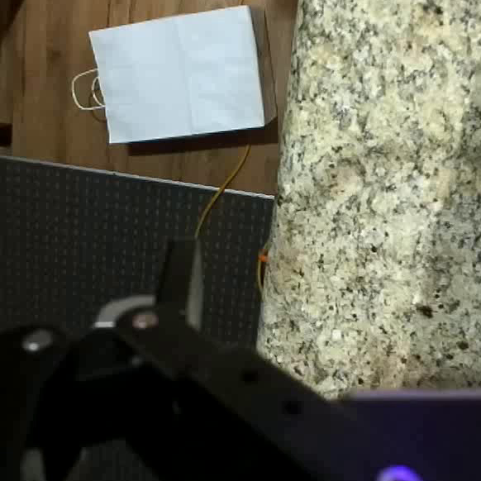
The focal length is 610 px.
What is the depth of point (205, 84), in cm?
118.4
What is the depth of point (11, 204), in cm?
143.5
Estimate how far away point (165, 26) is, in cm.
115.8
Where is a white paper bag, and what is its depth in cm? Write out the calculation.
Location: (183, 64)
Endpoints: (175, 17), (192, 134)
Apparent size = sqrt((192 - 175)^2 + (134 - 17)^2) = 118 px
Physical size ≈ 22.8 cm
Distance from the camera = focal length * physical size / apparent size = 610 * 22.8 / 118 = 117.9 cm
